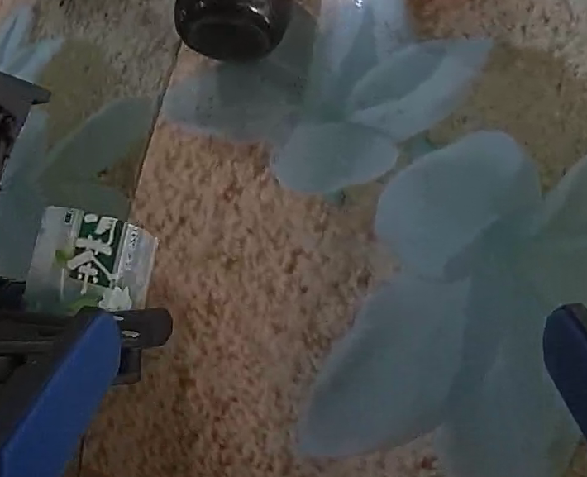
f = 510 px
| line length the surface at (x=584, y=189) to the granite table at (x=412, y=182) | 9.5 cm. |
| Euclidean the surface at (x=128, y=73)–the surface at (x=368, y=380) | 25.2 cm. |
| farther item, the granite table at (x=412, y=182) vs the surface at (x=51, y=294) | The granite table at (x=412, y=182). |
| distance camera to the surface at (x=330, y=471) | 23.8 cm. |
